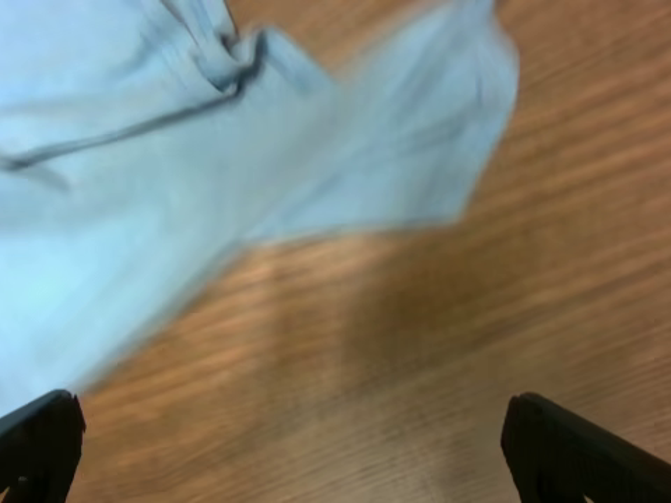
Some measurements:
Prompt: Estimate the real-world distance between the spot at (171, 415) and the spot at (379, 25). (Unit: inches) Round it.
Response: They're about 8 inches apart.

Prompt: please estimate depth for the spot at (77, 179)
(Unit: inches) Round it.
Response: Looks like 8 inches.

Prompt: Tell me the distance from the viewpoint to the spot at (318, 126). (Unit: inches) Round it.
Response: 7 inches.

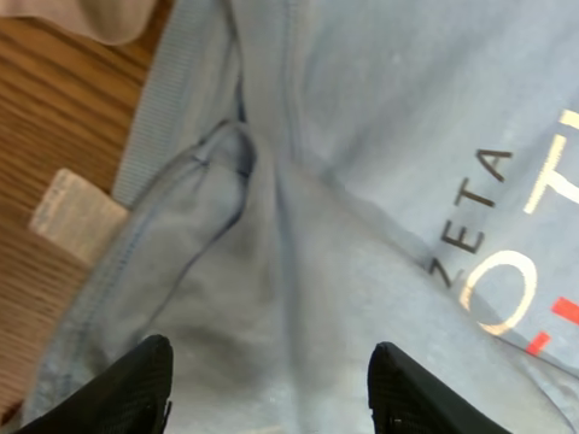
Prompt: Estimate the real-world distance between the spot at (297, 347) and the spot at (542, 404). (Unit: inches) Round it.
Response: They're about 5 inches apart.

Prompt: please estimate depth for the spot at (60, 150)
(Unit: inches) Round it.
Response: Looks like 5 inches.

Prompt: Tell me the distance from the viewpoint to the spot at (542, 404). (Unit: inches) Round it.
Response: 7 inches.

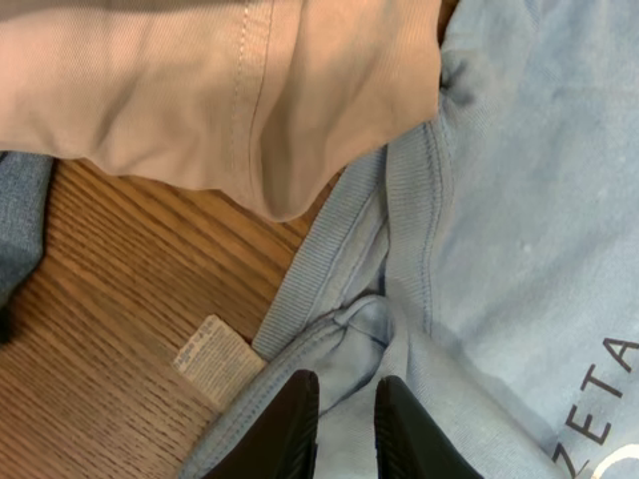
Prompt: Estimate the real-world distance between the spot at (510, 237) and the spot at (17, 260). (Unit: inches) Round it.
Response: They're about 7 inches apart.

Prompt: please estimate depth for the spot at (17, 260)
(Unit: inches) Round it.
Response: Looks like 6 inches.

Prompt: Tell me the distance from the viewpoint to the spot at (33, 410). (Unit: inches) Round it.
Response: 7 inches.

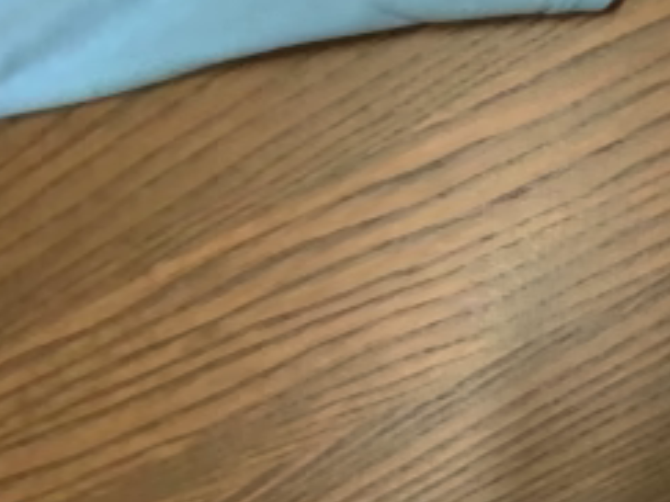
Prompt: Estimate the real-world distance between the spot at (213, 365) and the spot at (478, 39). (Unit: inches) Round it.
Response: They're about 5 inches apart.

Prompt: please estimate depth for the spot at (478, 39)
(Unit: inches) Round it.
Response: Looks like 11 inches.

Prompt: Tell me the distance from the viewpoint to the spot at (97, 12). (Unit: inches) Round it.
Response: 12 inches.

